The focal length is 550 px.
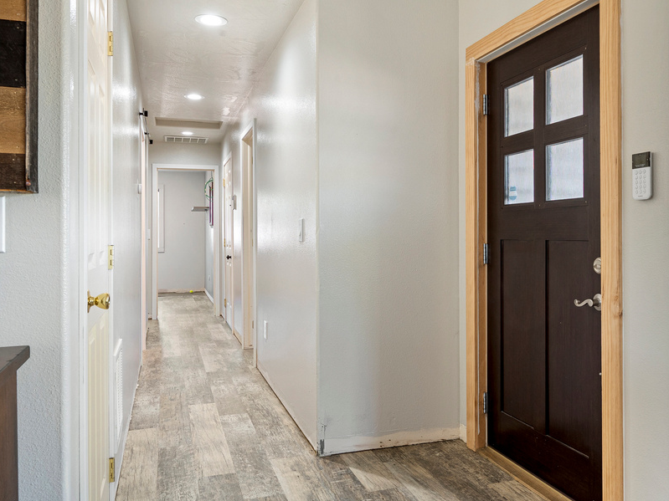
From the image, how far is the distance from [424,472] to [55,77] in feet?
6.99

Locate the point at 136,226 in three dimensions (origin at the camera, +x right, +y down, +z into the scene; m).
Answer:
(-1.40, -0.17, 4.01)

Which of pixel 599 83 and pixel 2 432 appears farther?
pixel 599 83

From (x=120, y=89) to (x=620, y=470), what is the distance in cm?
263

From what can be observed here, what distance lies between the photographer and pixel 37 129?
1.25m

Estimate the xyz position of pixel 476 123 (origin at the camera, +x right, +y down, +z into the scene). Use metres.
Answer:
(0.70, -0.63, 2.67)

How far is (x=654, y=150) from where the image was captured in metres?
1.63

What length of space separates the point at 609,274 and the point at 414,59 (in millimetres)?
1555

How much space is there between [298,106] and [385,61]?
57 centimetres

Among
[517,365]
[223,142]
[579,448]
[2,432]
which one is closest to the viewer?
[2,432]

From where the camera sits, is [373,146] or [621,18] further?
[373,146]

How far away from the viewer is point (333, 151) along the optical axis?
8.91 feet

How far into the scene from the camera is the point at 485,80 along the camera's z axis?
2.68m

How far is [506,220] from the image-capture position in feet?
8.27

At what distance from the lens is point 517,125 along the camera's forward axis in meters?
2.43

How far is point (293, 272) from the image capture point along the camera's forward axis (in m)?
3.20

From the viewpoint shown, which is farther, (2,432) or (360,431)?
(360,431)

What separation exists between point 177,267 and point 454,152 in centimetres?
822

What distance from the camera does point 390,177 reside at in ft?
9.16

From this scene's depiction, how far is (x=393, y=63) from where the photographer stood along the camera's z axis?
2785mm

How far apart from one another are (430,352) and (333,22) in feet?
5.73

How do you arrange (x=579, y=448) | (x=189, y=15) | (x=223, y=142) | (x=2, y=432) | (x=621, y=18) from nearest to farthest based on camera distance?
(x=2, y=432), (x=621, y=18), (x=579, y=448), (x=189, y=15), (x=223, y=142)

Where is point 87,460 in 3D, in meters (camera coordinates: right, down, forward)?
(-0.64, 0.55, 1.49)
